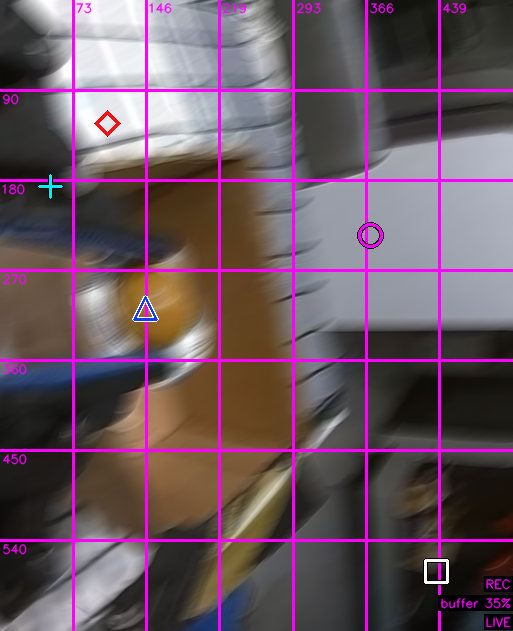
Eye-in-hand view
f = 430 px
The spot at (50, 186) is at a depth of 74 millimeters.
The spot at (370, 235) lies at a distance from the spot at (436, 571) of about 2425 millimeters.
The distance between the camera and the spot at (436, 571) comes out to 2385 millimeters.
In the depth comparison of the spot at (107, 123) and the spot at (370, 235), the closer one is the spot at (107, 123).
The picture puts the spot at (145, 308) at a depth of 116 millimeters.
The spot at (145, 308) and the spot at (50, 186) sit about 49 millimeters from each other.
